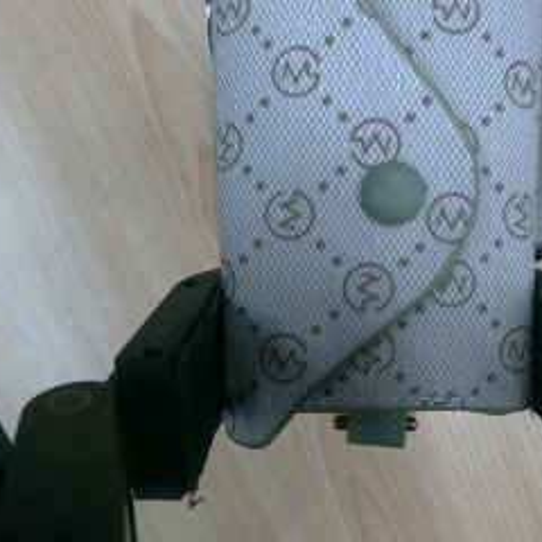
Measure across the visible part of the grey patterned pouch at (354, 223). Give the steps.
Physical span ≈ 5.3 cm
Edge pixels: (222, 223), (531, 223)
Span in pixels = 531 - 222 = 309 px
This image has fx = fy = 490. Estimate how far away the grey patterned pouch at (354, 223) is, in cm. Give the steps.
Depth = focal length × physical span / span in pixels = 490 × 5.3 / 309 = 8.4 cm
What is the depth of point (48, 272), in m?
0.207
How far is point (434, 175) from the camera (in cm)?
8.0
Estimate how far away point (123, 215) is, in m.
0.206
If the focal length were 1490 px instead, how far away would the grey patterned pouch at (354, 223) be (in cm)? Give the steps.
Depth = focal length × physical span / span in pixels = 1490 × 5.3 / 309 = 25.6 cm
